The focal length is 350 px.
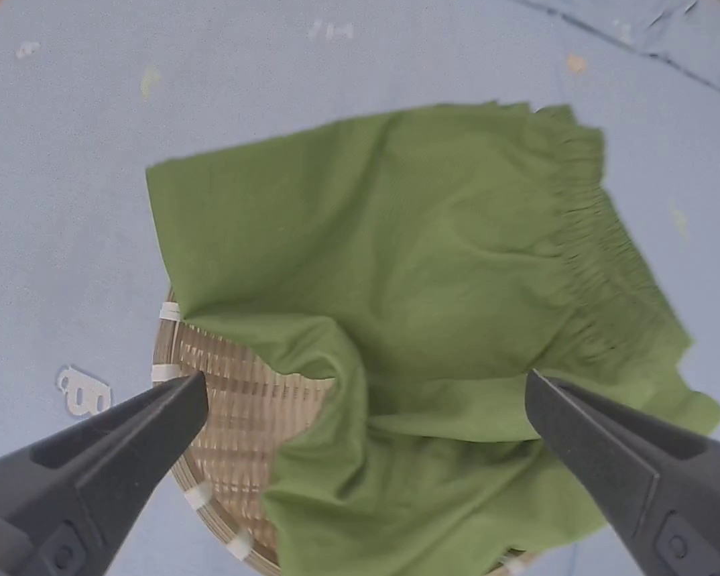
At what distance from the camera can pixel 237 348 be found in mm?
187

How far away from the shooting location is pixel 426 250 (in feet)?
0.61

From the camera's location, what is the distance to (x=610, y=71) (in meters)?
0.36

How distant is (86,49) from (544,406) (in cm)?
52.2

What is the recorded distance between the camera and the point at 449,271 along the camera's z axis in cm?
18.8

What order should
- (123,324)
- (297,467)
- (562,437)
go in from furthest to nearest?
(123,324), (297,467), (562,437)

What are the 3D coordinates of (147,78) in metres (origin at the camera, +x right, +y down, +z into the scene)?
(-0.223, -0.204, 0.280)

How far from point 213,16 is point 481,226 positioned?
391mm

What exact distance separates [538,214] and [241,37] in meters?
0.35

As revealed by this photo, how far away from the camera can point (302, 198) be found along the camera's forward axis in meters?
0.16

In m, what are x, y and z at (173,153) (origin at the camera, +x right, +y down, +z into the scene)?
(-0.164, -0.111, 0.265)

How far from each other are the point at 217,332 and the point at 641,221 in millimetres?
400

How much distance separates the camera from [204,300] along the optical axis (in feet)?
0.51

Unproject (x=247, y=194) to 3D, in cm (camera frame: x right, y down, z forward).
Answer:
(-5.0, -4.0, 14.4)

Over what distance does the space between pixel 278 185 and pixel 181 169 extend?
0.142 ft

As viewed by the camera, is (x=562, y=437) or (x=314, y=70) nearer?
(x=562, y=437)

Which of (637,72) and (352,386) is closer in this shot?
(352,386)

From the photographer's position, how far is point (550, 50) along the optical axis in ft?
1.15

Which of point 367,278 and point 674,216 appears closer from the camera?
point 367,278

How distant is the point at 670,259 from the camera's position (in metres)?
0.29

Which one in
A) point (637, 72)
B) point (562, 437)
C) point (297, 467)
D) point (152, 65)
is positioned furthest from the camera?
point (637, 72)

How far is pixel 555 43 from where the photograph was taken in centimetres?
35.5

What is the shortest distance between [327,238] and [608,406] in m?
0.14
